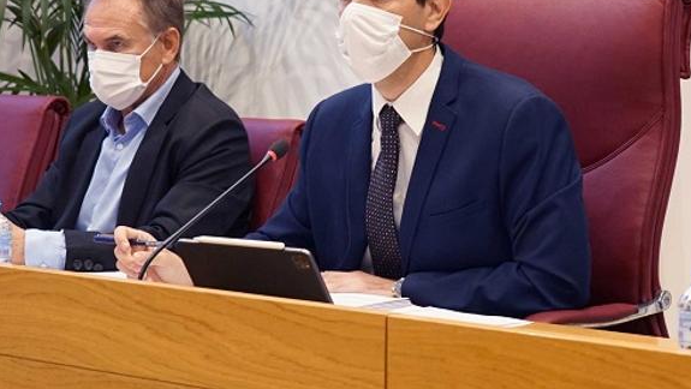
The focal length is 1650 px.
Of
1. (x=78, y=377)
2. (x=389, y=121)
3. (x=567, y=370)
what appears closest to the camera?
(x=567, y=370)

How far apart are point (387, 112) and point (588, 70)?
0.37 metres

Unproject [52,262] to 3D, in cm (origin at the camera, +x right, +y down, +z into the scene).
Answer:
(-56, 13, 321)

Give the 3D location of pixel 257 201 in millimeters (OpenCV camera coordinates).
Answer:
(-175, 13, 3322)

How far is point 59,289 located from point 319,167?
0.81 meters

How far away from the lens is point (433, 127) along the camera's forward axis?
2880mm

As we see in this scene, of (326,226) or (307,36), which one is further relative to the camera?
(307,36)

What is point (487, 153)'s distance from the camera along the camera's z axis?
9.27 ft

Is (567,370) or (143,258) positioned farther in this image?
(143,258)

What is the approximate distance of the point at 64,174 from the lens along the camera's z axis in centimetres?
351

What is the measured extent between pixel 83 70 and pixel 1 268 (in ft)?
8.03

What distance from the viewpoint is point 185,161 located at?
329 cm

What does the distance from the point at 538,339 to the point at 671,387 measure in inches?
6.8

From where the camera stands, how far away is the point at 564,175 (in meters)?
2.78

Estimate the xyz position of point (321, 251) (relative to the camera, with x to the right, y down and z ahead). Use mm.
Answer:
(-44, 104, 3040)

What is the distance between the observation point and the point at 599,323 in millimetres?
2770

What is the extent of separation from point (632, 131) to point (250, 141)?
83cm

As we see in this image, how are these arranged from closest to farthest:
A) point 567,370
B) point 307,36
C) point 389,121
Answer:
point 567,370
point 389,121
point 307,36

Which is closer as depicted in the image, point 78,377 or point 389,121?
point 78,377

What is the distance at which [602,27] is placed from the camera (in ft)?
9.63

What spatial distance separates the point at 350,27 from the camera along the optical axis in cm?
289

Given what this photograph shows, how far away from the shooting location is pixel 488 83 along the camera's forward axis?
287 centimetres

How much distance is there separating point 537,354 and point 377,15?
1.13 metres
